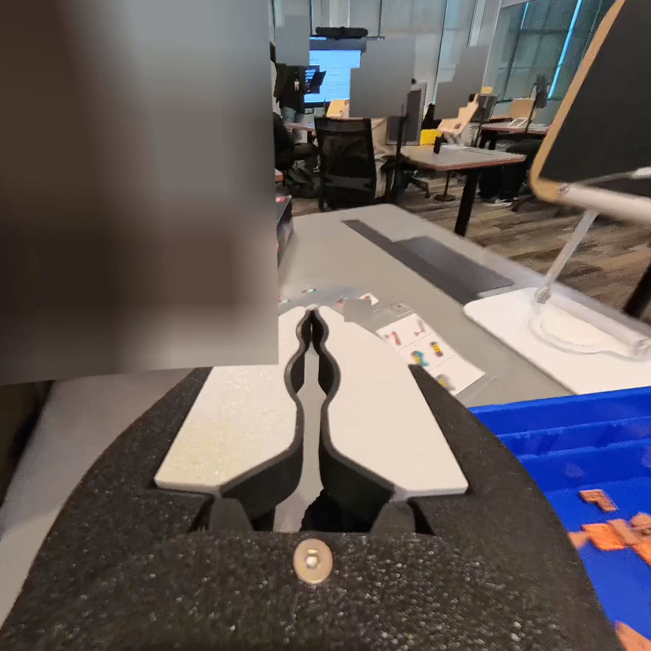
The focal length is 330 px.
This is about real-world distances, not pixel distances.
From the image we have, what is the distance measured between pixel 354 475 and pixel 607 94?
0.56 metres

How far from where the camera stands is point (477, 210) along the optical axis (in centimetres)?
368.2

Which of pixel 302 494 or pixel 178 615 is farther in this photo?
pixel 302 494

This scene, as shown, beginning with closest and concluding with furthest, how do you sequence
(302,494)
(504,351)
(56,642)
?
1. (56,642)
2. (302,494)
3. (504,351)

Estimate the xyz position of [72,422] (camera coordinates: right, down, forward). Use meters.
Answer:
(-0.268, 0.104, 0.336)

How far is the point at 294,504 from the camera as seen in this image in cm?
26.7

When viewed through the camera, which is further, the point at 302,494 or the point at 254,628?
the point at 302,494

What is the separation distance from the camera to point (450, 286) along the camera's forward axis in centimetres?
56.8

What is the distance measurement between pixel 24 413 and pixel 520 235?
3.57 metres

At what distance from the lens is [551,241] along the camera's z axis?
2.93 m

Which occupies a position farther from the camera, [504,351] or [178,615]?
[504,351]

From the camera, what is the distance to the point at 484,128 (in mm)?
4442

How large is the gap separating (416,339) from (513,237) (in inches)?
124.09

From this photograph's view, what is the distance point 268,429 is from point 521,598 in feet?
0.17

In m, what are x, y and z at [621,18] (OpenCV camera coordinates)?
(0.338, -0.351, 0.397)

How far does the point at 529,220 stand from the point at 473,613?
4054 mm

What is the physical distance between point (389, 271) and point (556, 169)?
27.5cm

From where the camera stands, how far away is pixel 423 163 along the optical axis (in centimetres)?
235.0

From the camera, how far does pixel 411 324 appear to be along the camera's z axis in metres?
0.43

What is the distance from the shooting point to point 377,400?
0.08m

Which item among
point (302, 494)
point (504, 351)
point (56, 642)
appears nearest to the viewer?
point (56, 642)

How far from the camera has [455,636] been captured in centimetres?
4.3

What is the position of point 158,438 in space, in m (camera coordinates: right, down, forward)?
(-0.037, 0.025, 0.070)
